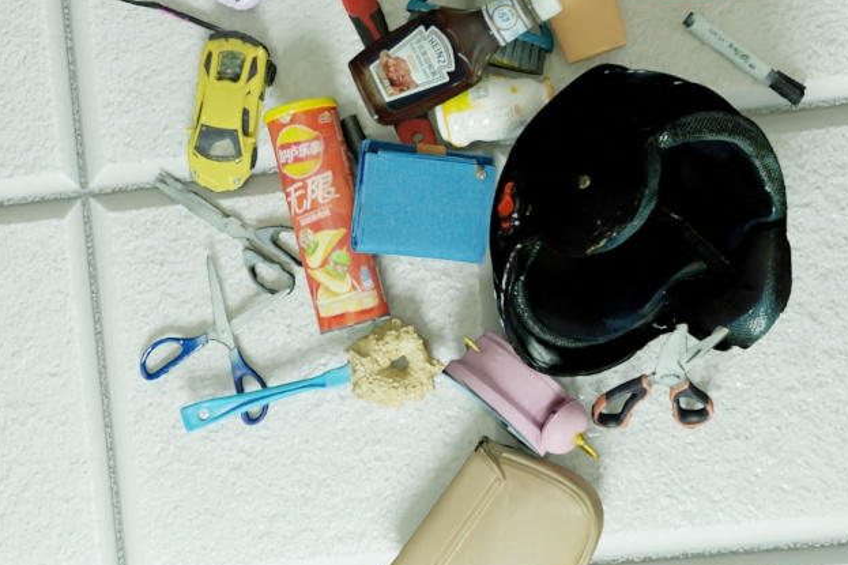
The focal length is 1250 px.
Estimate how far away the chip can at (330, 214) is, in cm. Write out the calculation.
Opposite edges: (297, 100), (354, 325)
Real size across the line of sight: about 21.7 cm
Apparent size = sqrt((354 - 297)^2 + (325 - 100)^2) = 232 px
Distance from the camera = focal length * real size / apparent size = 1250 * 21.7 / 232 = 116.9 cm
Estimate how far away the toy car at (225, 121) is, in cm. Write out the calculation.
Opposite edges: (243, 33), (216, 192)
Real size across the line of sight: about 15.5 cm
Apparent size = sqrt((243 - 216)^2 + (192 - 33)^2) = 161 px
Distance from the camera = focal length * real size / apparent size = 1250 * 15.5 / 161 = 120.3 cm
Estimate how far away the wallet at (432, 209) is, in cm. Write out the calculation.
Opposite edges: (355, 192), (493, 208)
Real size across the line of sight: about 12.8 cm
Apparent size = sqrt((493 - 355)^2 + (208 - 192)^2) = 139 px
Distance from the camera = focal length * real size / apparent size = 1250 * 12.8 / 139 = 115.1 cm
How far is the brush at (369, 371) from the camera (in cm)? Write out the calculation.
Opposite edges: (187, 431), (418, 334)
Real size across the line of sight: about 23.5 cm
Apparent size = sqrt((418 - 187)^2 + (431 - 334)^2) = 251 px
Distance from the camera = focal length * real size / apparent size = 1250 * 23.5 / 251 = 117.0 cm
